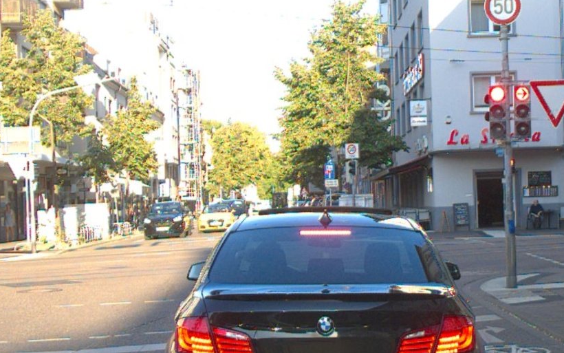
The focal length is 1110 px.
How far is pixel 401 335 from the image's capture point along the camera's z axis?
551 cm

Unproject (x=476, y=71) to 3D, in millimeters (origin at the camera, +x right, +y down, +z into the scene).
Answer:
(8220, -4250, 46615)

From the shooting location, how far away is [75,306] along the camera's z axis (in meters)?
17.1

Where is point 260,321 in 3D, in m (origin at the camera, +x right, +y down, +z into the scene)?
(-0.10, 0.69, 5.55)

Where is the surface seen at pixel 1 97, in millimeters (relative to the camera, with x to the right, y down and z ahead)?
(-13284, -3550, 53851)

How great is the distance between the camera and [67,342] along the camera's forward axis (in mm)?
12788

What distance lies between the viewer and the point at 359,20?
50599 millimetres

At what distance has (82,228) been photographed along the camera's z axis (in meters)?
50.4

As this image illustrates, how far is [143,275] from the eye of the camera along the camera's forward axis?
77.1 feet

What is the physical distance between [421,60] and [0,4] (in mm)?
20346

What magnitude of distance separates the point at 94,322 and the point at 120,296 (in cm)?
367

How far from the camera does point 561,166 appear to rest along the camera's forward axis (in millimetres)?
46484

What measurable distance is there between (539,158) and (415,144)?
302 inches

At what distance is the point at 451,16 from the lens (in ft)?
153

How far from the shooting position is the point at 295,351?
18.5ft

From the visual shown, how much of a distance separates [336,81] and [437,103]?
6314mm
